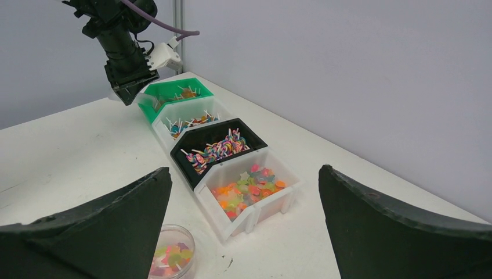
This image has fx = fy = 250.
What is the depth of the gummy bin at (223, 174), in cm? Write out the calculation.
Physical size ~ 13.1 cm
Opposite edges: (232, 159), (265, 218)
Size in the image = sqrt((265 - 232)**2 + (218 - 159)**2) = 68 px
Distance = focal length * physical size / size in the image = 250 * 13.1 / 68 = 48.2 cm
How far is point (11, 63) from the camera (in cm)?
59.7
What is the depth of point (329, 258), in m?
0.447
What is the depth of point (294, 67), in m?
0.703
